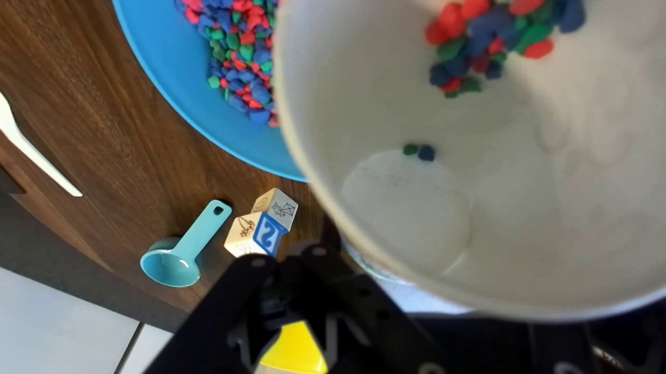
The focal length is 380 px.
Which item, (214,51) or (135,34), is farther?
(214,51)

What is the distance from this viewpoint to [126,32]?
171mm

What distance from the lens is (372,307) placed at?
8.9 centimetres

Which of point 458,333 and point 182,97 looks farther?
point 182,97

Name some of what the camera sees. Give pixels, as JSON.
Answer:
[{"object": "cup", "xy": [483, 44]}]

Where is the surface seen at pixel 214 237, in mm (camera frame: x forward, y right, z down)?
(420, -134, 54)

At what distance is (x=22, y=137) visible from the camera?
12.87 inches

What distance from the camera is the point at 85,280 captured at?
1.359 m

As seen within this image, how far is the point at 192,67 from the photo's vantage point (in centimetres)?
20.4

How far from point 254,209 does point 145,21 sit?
192 millimetres

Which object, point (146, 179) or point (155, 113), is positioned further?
point (146, 179)

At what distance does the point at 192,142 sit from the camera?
0.315m

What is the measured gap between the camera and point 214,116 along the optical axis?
0.213 m

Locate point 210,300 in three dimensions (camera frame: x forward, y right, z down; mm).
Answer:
(96, -32, 28)

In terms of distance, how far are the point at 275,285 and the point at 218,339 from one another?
29mm

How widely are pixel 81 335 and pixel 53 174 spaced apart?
140.5 cm

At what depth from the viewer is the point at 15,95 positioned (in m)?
0.304

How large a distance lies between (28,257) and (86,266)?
18.8cm
